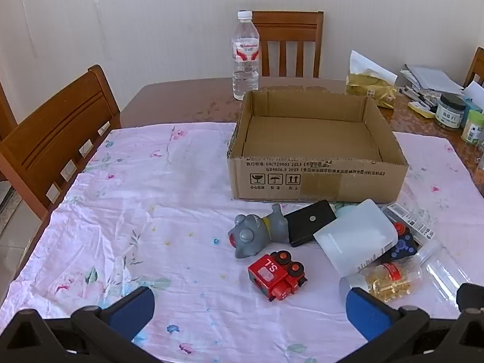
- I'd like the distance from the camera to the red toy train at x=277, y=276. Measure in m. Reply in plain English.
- Relative to the camera, the red toy train at x=277, y=276 sits at a depth of 0.313 m.
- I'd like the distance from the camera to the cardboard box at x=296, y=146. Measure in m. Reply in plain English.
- Relative to the camera, the cardboard box at x=296, y=146 sits at a depth of 0.503 m.
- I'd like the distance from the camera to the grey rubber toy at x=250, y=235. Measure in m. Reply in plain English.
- Relative to the camera, the grey rubber toy at x=250, y=235 sits at a depth of 0.343 m.
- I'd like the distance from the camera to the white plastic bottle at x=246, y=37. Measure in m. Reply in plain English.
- Relative to the camera, the white plastic bottle at x=246, y=37 sits at a depth of 0.562 m.
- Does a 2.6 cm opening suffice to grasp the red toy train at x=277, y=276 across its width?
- No
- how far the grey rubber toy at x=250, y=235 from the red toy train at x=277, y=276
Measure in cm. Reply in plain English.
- From the grey rubber toy at x=250, y=235 to the red toy train at x=277, y=276 it is 6.0 cm.
